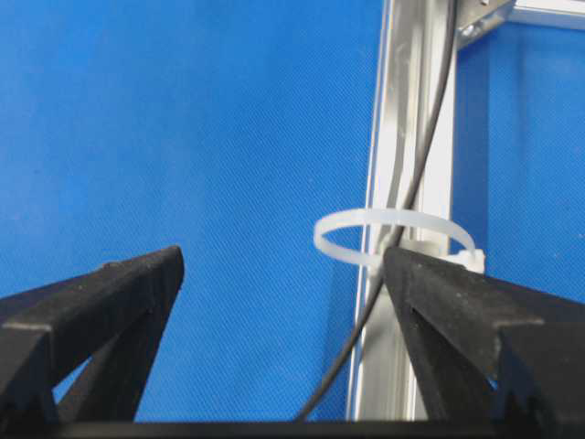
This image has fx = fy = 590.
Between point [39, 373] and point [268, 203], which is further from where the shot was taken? point [268, 203]
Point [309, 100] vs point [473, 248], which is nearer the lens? point [473, 248]
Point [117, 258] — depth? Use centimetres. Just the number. 23.9
